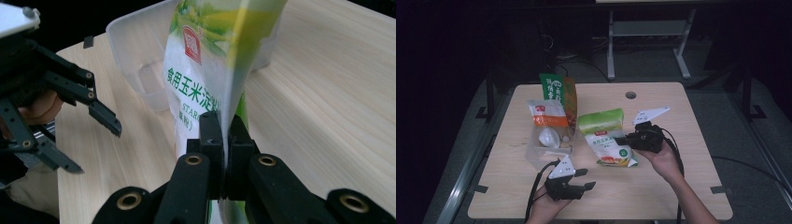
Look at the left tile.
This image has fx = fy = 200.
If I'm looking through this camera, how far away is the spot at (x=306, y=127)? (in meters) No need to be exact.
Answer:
0.26 meters.
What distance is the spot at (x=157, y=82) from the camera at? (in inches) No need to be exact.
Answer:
14 inches.
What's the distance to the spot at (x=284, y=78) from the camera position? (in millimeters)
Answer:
316 millimeters.
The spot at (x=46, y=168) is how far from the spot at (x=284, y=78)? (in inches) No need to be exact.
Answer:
17 inches.
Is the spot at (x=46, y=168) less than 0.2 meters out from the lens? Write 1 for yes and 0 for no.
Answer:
0
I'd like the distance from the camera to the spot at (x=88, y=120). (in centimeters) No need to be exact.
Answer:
32 centimeters.
